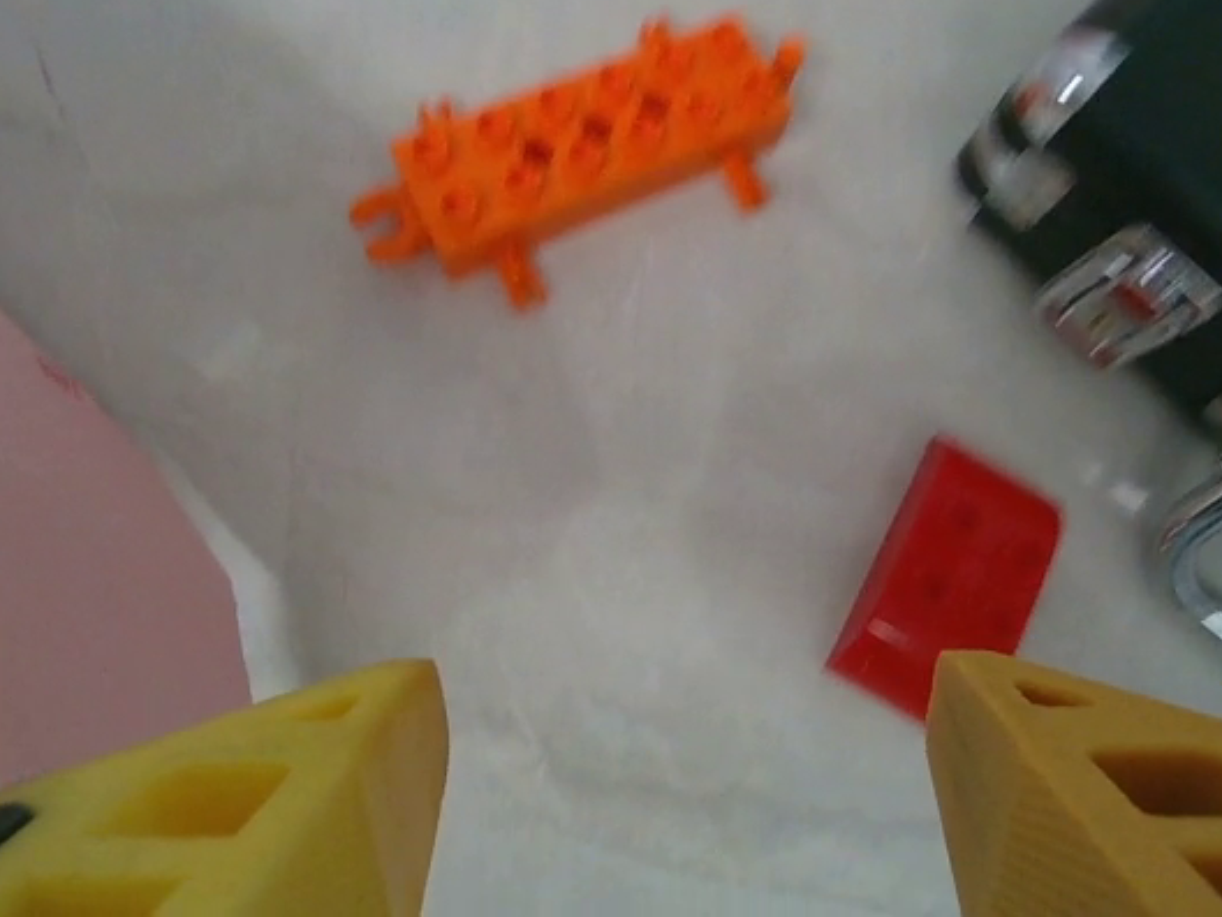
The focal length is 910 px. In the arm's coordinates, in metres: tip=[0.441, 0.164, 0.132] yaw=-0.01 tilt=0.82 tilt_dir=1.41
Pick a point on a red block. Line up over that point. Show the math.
Red block: pixel (945, 577)
Where the gripper would land: (600, 703)
Gap right in the image ≈ 0.073 m
Gap up in the image ≈ 0.026 m
Image right, in the arm's axes = (cos(yaw), sin(yaw)) = (cos(-0.01), sin(-0.01)) = (1.000, -0.010)
Image up, in the arm's axes = (-sin(yaw), cos(yaw)) = (0.010, 1.000)
Move = gap right × image right + gap up × image up = 0.073 × (1.000, -0.010) + 0.026 × (0.010, 1.000) = (0.073, 0.025) m
New position = tip + move = (0.441, 0.164) + (0.073, 0.025) = (0.514, 0.189) m
Length of the move = √(0.073² + 0.025²) = 0.077 m
Lined up to begin with (within 0.02 m)? 0.077 ≥ 0.02, so no
